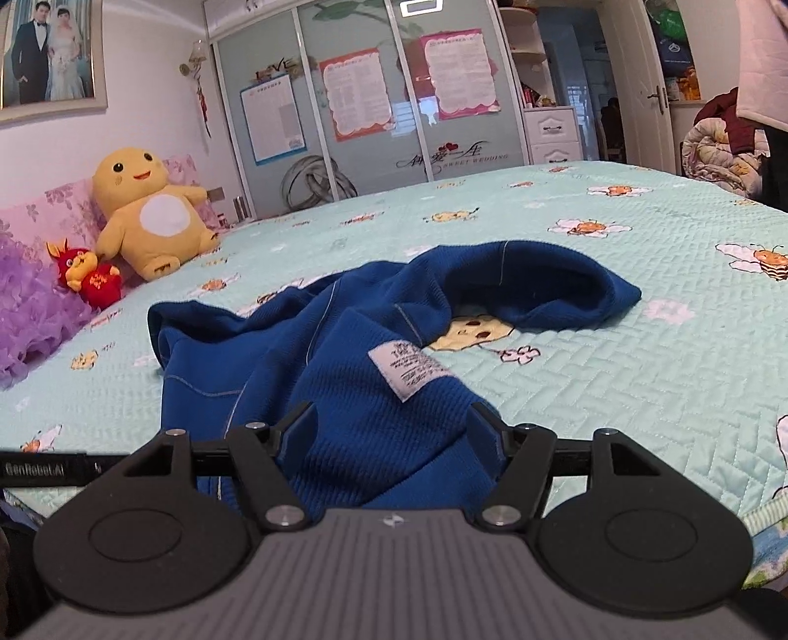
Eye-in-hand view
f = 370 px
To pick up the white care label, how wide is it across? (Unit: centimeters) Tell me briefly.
The white care label measures 2.9 centimetres across.
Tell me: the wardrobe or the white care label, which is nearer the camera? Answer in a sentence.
Looking at the wardrobe and the white care label, the camera sits closer to the white care label.
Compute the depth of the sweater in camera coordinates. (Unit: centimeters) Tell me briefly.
The depth at the sweater is 23.9 centimetres.
